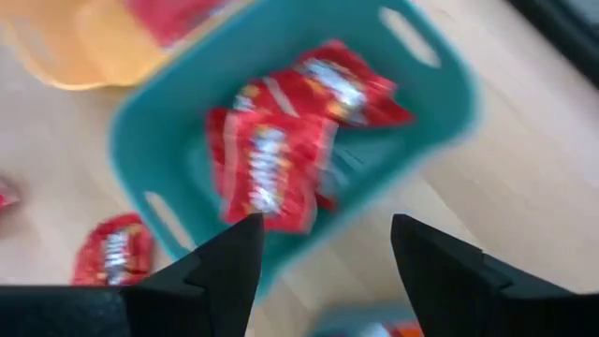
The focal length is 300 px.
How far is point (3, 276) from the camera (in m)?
0.257
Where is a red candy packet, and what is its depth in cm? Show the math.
Pixel: (115, 256)
Edges: (80, 249), (153, 249)
Size in the image = 153 - 80 = 73 px
Real size ≈ 6.0 cm
Depth = focal length · real size / size in the image = 300 · 6.0 / 73 = 24.7 cm
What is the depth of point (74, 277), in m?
0.243
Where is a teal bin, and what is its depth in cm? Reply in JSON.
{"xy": [159, 148], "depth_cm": 21.6}
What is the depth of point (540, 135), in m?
0.244
